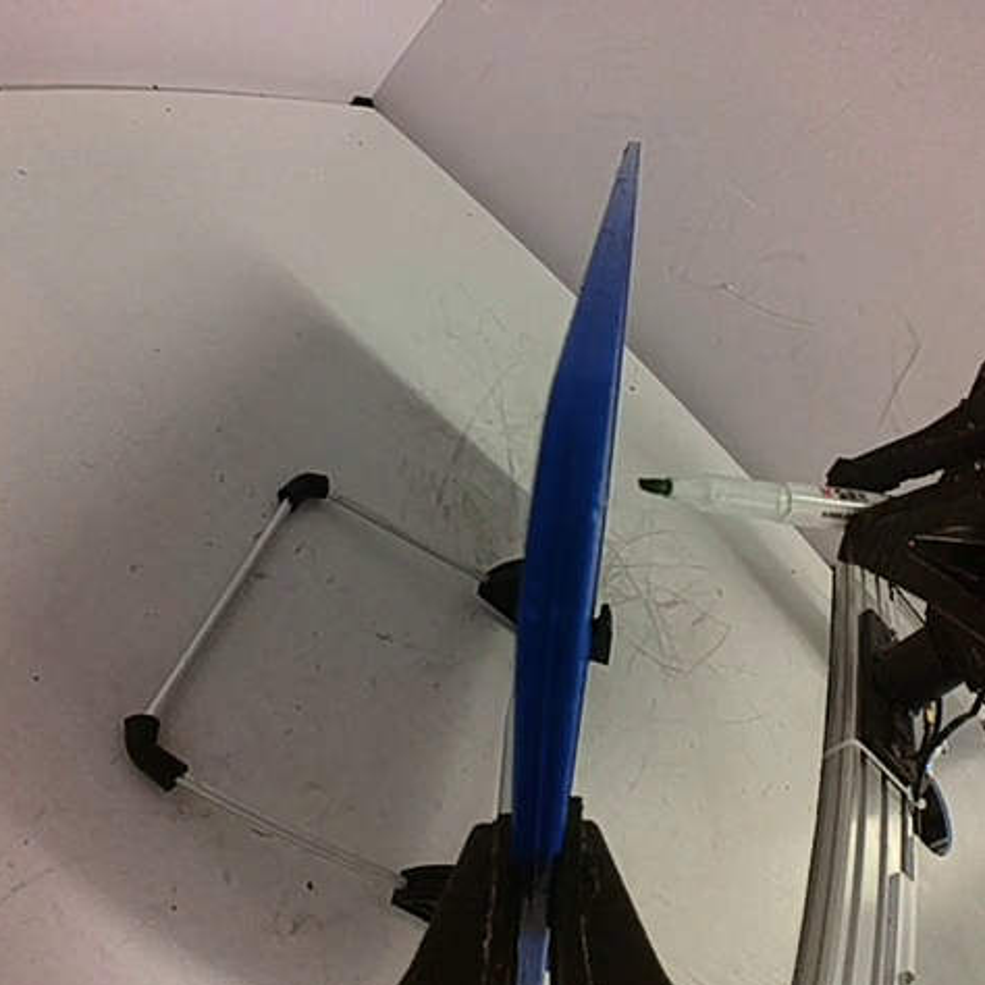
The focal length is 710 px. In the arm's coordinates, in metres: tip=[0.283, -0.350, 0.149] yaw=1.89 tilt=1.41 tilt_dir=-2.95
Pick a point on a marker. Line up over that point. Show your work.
Marker: pixel (815, 508)
Going straight down, the gripper lands at: (242, 967)
Error right in the picture ~ 0.053 m
Error up in the picture ~ 0.080 m
Picture right, in the arm's axes = (cos(yaw), sin(yaw)) = (cos(1.89), sin(1.89)) = (-0.314, 0.949)
Picture up, in the arm's axes = (-sin(yaw), cos(yaw)) = (-0.949, -0.314)
Move = error right * picture right + error up * picture up = 0.053 * (-0.314, 0.949) + 0.080 * (-0.949, -0.314) = (-0.093, 0.025) m
Target = tip + move = (0.283, -0.350) + (-0.093, 0.025) = (0.190, -0.325) m
Distance to move = sqrt((-0.093)**2 + 0.025**2) = 0.096 m
Already lined up (within 0.02 m)? 0.096 >= 0.02, so no
